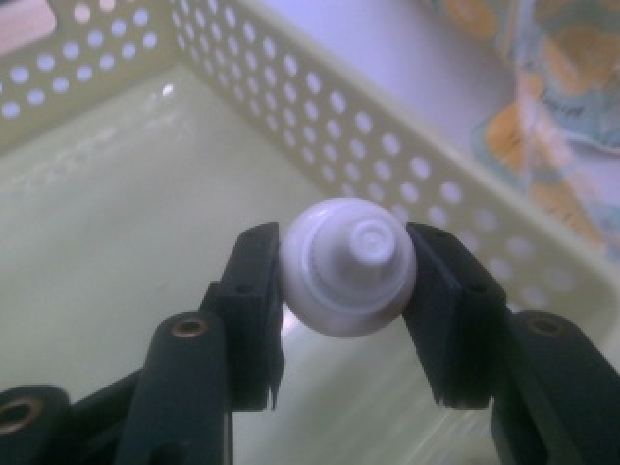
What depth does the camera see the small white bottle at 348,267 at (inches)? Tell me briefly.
The small white bottle at 348,267 sits 3.2in from the camera.
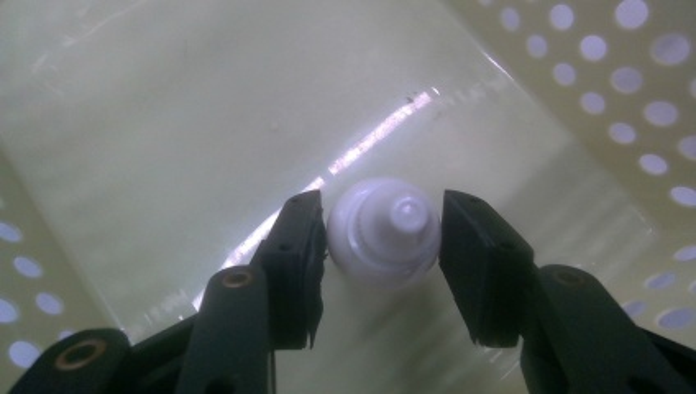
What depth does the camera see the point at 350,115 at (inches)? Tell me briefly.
The point at 350,115 sits 6.2in from the camera.
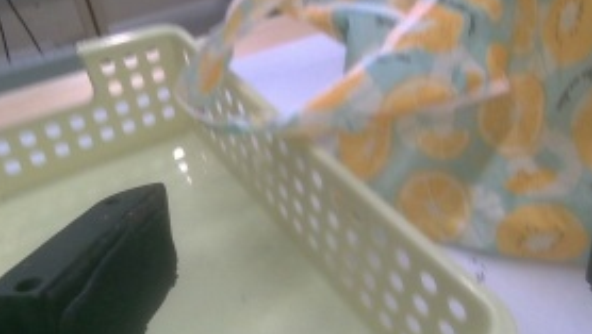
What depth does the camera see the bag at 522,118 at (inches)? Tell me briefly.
The bag at 522,118 sits 10.3in from the camera.
